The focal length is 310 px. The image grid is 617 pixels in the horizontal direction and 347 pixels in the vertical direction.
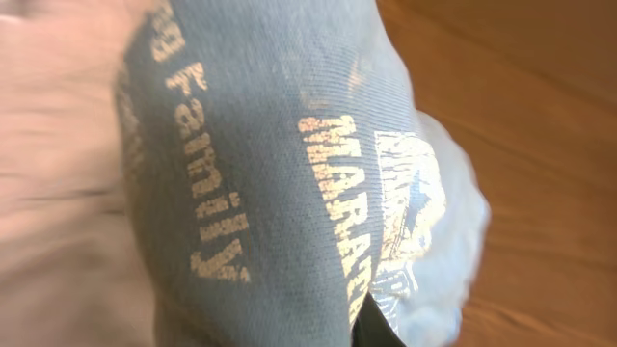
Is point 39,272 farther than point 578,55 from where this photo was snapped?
No

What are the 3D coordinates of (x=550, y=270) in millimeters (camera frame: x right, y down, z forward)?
(300, 119, 385)

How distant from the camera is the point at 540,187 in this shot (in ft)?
1.382

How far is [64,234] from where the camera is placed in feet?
0.565

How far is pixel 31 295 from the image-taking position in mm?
162

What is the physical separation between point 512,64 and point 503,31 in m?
0.052

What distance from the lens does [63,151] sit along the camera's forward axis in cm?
17.2

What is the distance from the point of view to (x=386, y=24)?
42.4 cm

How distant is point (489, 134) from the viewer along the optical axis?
1.382 feet

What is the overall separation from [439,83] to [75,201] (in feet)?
1.370

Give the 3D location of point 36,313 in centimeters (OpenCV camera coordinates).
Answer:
(-14.2, 7.2, 16.1)

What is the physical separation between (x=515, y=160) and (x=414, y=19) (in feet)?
0.792

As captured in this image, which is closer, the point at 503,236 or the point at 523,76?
the point at 503,236

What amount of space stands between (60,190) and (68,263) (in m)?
0.041

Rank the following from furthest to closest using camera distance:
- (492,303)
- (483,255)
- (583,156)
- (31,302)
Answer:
(583,156)
(483,255)
(31,302)
(492,303)

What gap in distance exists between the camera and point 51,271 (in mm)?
168

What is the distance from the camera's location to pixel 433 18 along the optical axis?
0.454 metres
